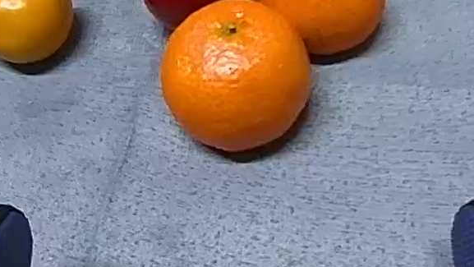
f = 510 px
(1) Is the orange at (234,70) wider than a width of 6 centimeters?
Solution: No
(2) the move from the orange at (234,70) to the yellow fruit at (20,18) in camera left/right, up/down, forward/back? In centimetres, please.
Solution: Left 8.1 centimeters, up 1.9 centimeters, forward 3.8 centimeters
